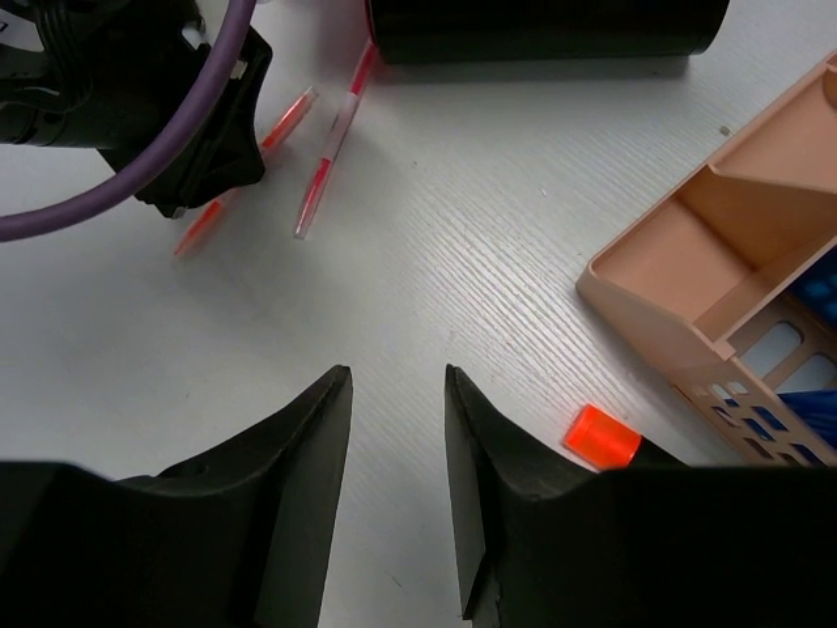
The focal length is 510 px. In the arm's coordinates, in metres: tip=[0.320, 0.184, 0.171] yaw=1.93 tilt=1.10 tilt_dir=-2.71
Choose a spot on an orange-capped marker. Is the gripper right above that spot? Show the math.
Orange-capped marker: at (597, 437)
Spot straight below the gripper: (446, 405)
Gap right in the image: about 0.082 m
Gap up in the image: about -0.017 m
Image right, in the arm's axes = (cos(yaw), sin(yaw)) = (cos(1.93), sin(1.93)) = (-0.352, 0.936)
Image up, in the arm's axes = (-sin(yaw), cos(yaw)) = (-0.936, -0.352)
Move = gap right * image right + gap up * image up = 0.082 * (-0.352, 0.936) + (-0.017) * (-0.936, -0.352) = (-0.013, 0.083) m
Goal = tip + move = (0.320, 0.184) + (-0.013, 0.083) = (0.307, 0.267) m
Length of the move = sqrt((-0.013)^2 + 0.083^2) = 0.084 m
Lined up (within 0.02 m)? 0.084 >= 0.02, so no
